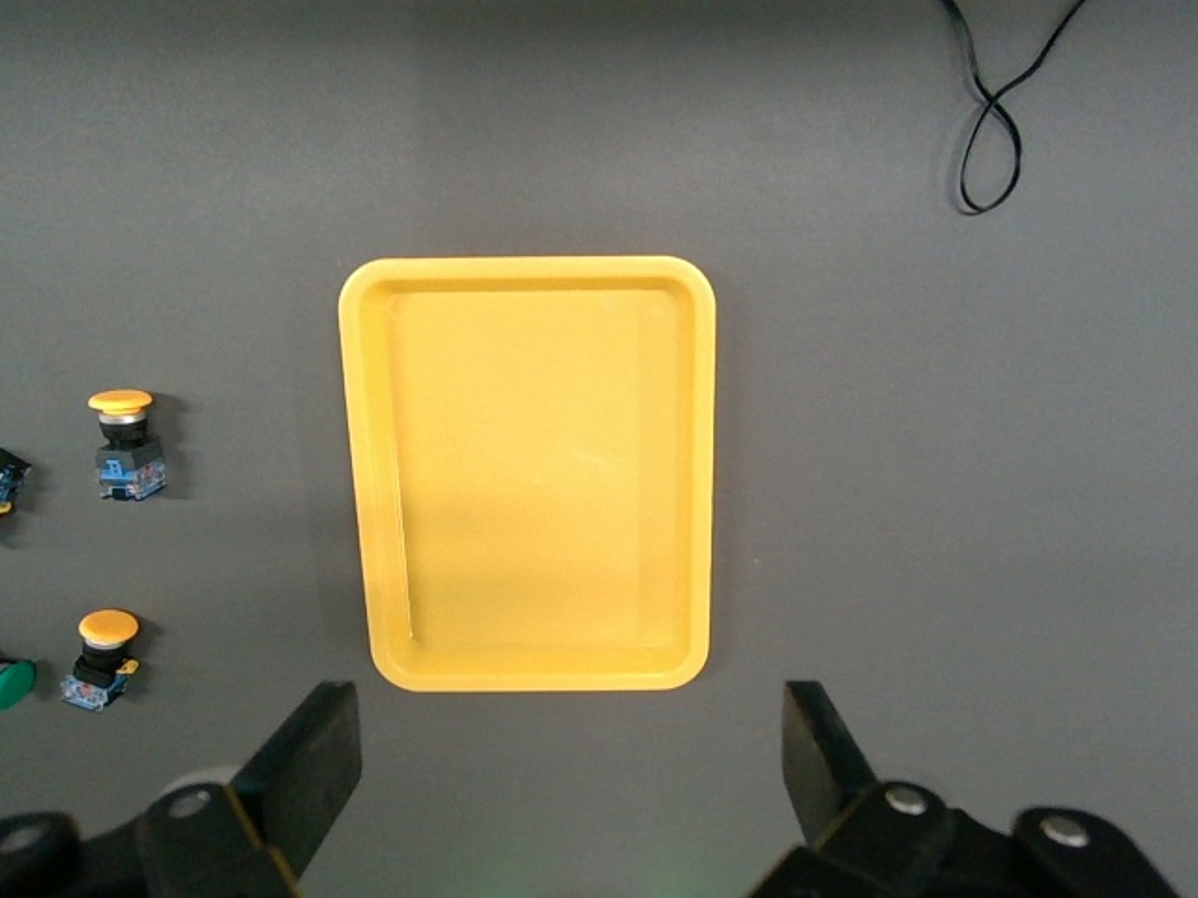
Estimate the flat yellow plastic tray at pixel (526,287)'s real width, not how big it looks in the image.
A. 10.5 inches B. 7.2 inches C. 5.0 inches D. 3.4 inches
A
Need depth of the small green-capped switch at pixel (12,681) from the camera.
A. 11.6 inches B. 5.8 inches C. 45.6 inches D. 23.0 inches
D
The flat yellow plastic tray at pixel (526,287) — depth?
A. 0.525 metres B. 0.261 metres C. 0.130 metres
A
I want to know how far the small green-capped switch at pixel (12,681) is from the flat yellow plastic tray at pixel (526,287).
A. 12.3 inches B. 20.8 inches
B
